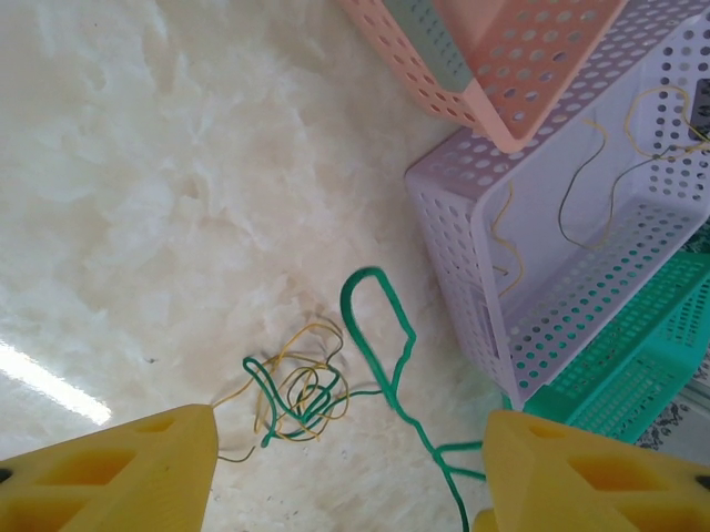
Could you estimate how far the pink basket at (524, 49) is from the fingertips of the gripper, in centimetres? Reply in plain English.
Roughly 28.1 cm.
